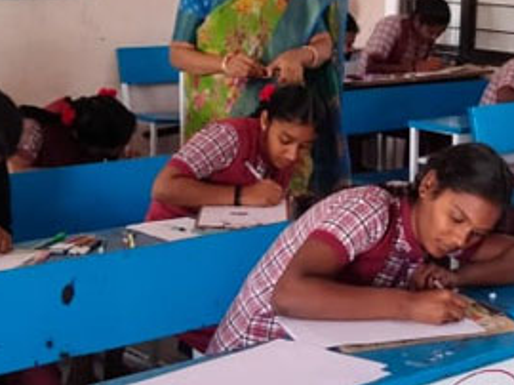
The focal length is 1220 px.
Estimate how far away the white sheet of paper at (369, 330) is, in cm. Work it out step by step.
Endpoints: (282, 330), (485, 332)
Real size ~ 32.8 cm
Size in the image = sqrt((485 - 282)**2 + (332 - 330)**2) = 203 px
Distance from the camera = focal length * real size / size in the image = 1220 * 32.8 / 203 = 197.1 cm
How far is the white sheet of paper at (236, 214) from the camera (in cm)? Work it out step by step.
Endpoints: (195, 219), (289, 213)
Real size ~ 21.7 cm
Size in the image = sqrt((289 - 195)**2 + (219 - 213)**2) = 94 px
Distance from the camera = focal length * real size / size in the image = 1220 * 21.7 / 94 = 281.6 cm
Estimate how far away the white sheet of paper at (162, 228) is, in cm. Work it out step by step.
Endpoints: (127, 228), (196, 221)
Real size ~ 15.1 cm
Size in the image = sqrt((196 - 127)**2 + (228 - 221)**2) = 69 px
Distance from the camera = focal length * real size / size in the image = 1220 * 15.1 / 69 = 267.0 cm
